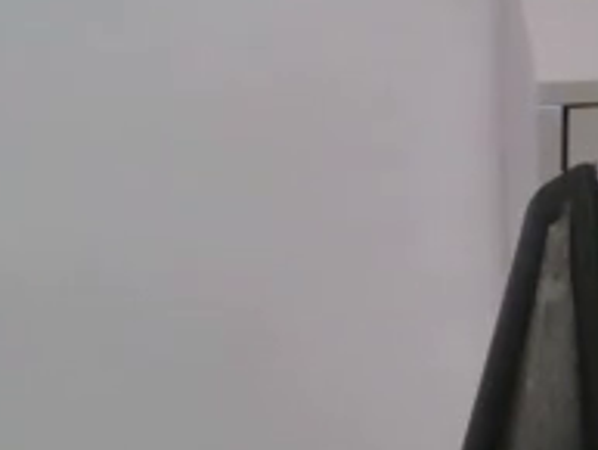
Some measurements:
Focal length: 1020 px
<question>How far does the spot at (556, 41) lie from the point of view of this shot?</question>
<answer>roughly 37.3 cm</answer>
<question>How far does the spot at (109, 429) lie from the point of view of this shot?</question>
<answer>roughly 86.2 cm</answer>
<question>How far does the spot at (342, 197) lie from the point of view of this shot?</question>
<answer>roughly 71.7 cm</answer>
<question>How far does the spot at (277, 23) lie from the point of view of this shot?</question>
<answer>roughly 65.7 cm</answer>
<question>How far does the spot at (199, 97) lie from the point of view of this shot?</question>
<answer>roughly 69.2 cm</answer>
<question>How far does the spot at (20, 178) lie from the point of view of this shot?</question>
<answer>roughly 73.9 cm</answer>
